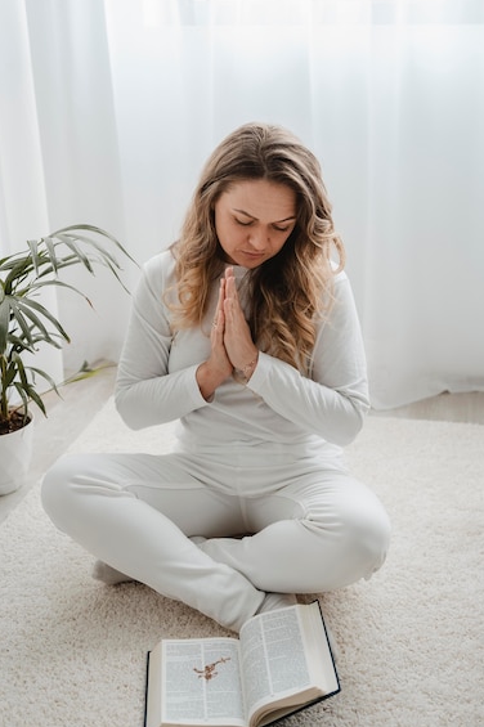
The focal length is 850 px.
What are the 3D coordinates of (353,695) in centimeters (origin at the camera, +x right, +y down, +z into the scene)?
(18, 55, 140)

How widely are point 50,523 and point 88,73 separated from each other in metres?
1.45

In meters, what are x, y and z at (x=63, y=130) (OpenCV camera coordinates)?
(-0.57, -0.74, 2.71)

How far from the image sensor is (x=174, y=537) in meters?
1.56

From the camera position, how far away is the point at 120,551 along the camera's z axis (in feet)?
5.12

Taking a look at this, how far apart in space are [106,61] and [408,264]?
1.11 m

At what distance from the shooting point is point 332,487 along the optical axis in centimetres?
161

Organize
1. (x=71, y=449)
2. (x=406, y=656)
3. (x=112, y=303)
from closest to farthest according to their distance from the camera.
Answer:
(x=406, y=656) < (x=71, y=449) < (x=112, y=303)

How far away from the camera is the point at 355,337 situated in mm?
1664

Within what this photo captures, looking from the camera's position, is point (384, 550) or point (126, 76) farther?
point (126, 76)

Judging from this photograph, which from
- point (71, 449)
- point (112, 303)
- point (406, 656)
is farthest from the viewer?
point (112, 303)

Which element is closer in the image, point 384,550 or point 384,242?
point 384,550

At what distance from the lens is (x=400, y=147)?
8.04 feet

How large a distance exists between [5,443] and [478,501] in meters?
1.13

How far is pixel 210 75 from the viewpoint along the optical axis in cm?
249

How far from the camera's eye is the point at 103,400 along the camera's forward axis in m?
2.64

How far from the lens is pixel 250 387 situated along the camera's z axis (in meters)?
1.59

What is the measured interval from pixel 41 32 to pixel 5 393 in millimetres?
1249

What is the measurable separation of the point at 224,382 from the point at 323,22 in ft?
4.11

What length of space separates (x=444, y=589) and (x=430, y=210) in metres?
1.24

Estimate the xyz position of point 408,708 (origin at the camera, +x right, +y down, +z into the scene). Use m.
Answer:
(0.27, 0.55, 1.37)

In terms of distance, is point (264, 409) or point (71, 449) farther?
point (71, 449)

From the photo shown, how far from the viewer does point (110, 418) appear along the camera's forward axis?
250 cm
